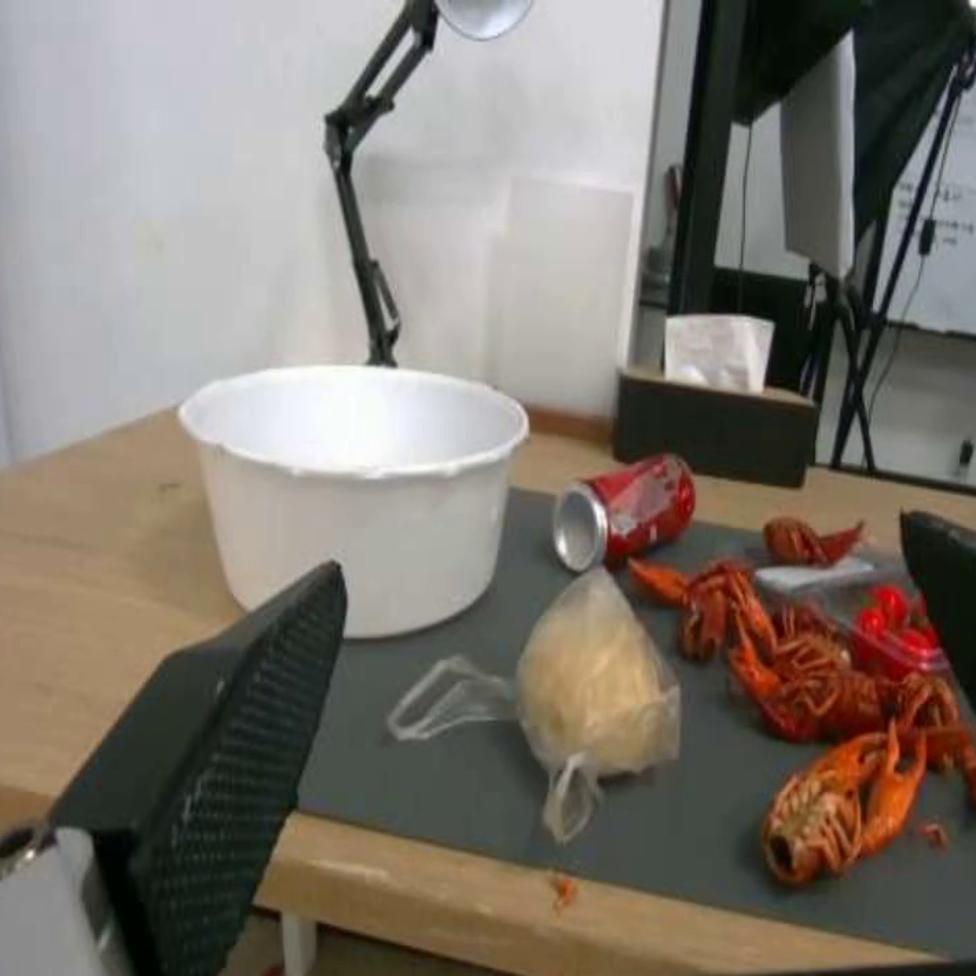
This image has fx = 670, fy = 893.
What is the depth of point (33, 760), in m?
0.32
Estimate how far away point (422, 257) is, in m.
0.88
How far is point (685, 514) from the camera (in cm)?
59.4
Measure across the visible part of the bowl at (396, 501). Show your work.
Real size ≈ 18.5 cm
Edges: (209, 501), (505, 501)
Apparent size = 505 − 209 = 296 px
